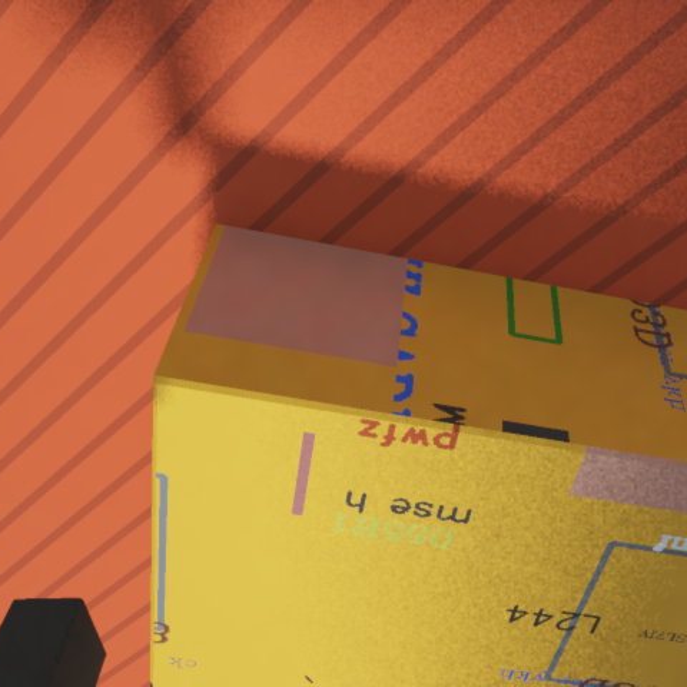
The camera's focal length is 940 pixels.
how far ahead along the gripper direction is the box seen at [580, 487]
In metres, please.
0.032 m.

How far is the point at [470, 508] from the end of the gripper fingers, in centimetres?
3.7 cm.

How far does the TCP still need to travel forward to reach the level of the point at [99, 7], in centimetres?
7.6 cm.

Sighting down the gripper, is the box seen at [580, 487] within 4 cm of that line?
Yes.

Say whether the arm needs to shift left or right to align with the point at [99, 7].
Left.

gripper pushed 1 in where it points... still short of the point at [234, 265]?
Yes.

